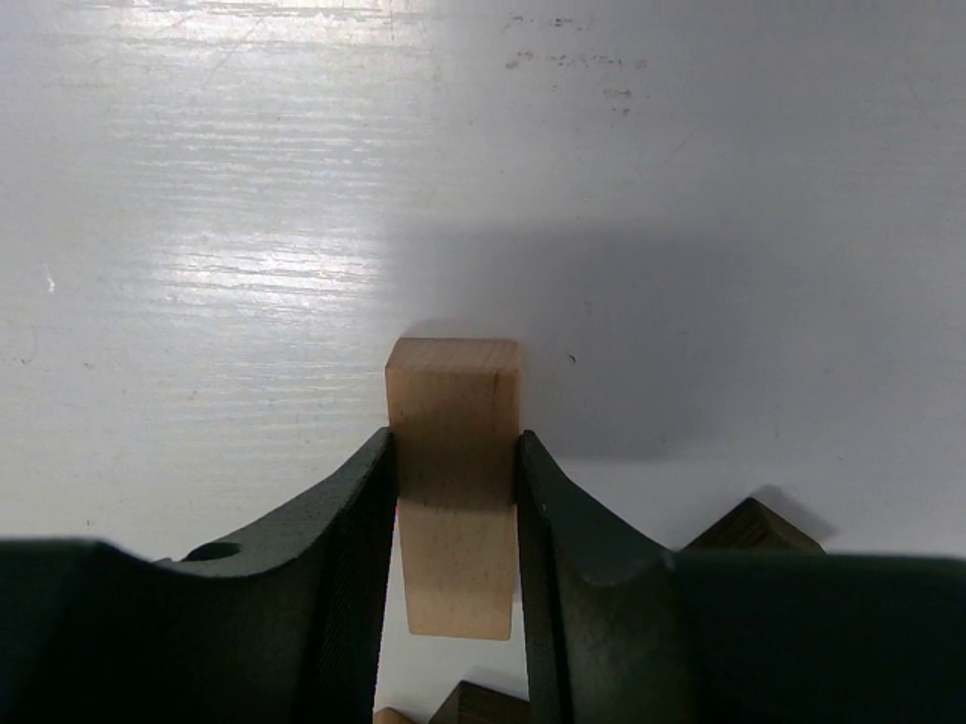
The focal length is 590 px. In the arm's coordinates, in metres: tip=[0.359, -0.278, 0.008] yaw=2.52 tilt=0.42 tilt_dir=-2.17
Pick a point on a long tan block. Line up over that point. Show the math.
Long tan block: at (450, 388)
Where the gripper would land: (457, 435)
Error right in the picture: about 0.000 m
Error up in the picture: about 0.021 m
Picture right, in the arm's axes = (cos(yaw), sin(yaw)) = (cos(2.52), sin(2.52)) = (-0.813, 0.582)
Picture up, in the arm's axes = (-sin(yaw), cos(yaw)) = (-0.582, -0.813)
Move = error right * picture right + error up * picture up = 0.000 * (-0.813, 0.582) + 0.021 * (-0.582, -0.813) = (-0.012, -0.017) m
New position = tip + move = (0.359, -0.278) + (-0.012, -0.017) = (0.347, -0.295) m
Distance to move = sqrt((-0.012)^2 + (-0.017)^2) = 0.021 m
Lined up before moving (within 0.02 m)? 0.021 >= 0.02, so no
